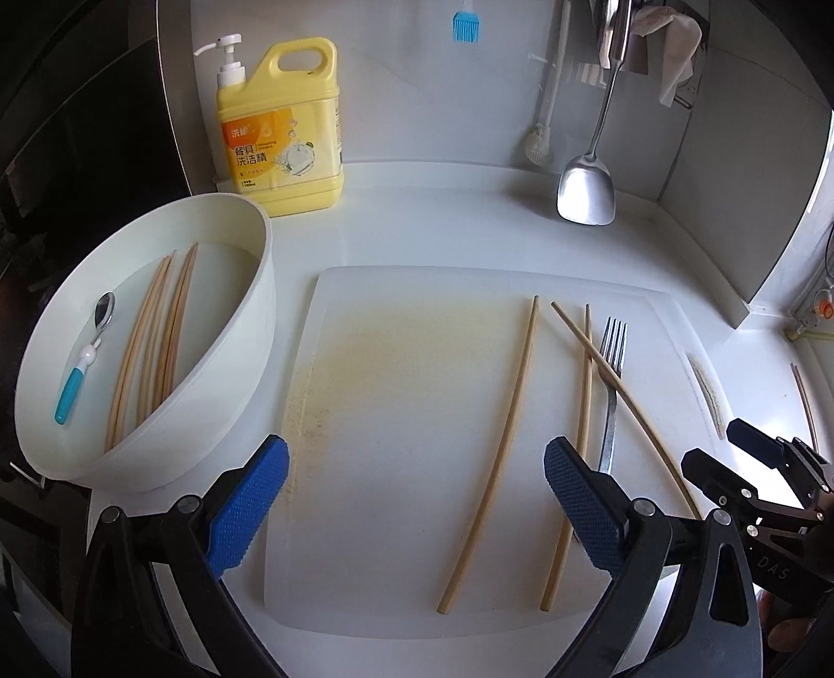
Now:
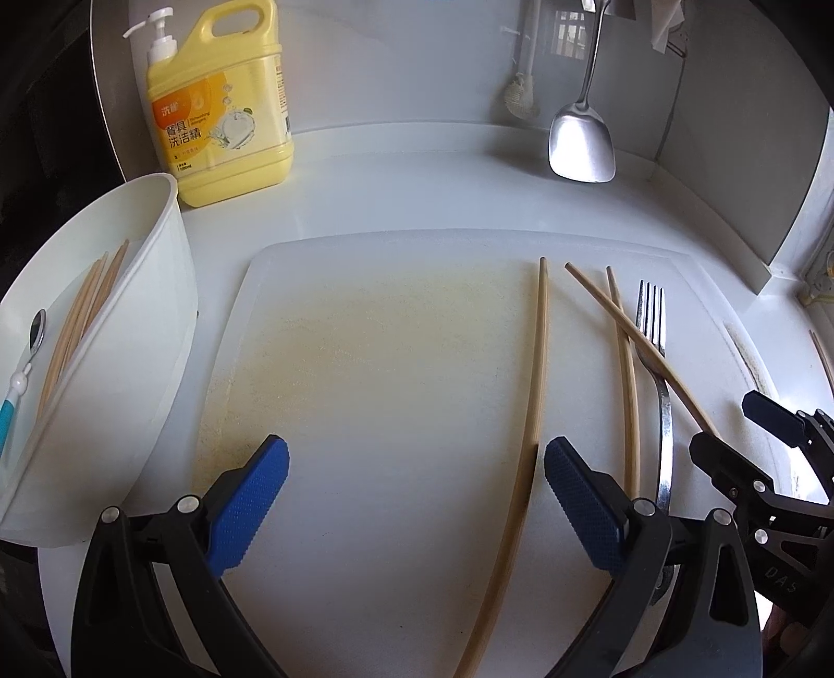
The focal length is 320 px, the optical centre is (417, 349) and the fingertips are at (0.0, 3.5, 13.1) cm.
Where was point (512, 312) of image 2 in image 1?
[507, 336]
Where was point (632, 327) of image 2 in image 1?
[596, 353]
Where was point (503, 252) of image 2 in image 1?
[506, 289]
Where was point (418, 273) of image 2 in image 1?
[446, 302]
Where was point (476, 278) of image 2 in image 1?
[486, 309]
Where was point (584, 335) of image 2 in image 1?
[559, 357]
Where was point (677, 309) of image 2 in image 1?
[644, 340]
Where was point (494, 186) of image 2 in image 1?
[508, 228]
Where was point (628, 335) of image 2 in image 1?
[592, 359]
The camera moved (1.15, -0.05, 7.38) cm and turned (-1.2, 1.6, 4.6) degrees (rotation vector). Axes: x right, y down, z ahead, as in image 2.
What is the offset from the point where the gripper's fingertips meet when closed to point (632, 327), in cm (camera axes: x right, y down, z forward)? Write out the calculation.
Match in image 1: (596, 353)
Lens distortion: too large to triangulate
Estimated depth ≈ 14.1 cm
Right of the camera ≈ 11.4 cm
Down from the camera ≈ -1.2 cm
From the fingertips = (right, down, depth) − fingertips = (11.4, -1.2, 14.1) − (0.0, 3.5, 13.1) = (11.4, -4.7, 1.0) cm
Would closing now pinch that exact spot? no
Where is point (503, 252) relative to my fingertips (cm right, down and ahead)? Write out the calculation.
Match in image 1: (506, 289)
Lens distortion: too large to triangulate
Estimated depth ≈ 18.9 cm
Right of the camera ≈ 5.4 cm
Down from the camera ≈ -6.0 cm
From the fingertips = (right, down, depth) − fingertips = (5.4, -6.0, 18.9) − (0.0, 3.5, 13.1) = (5.4, -9.5, 5.8) cm
Would closing now pinch that exact spot? no
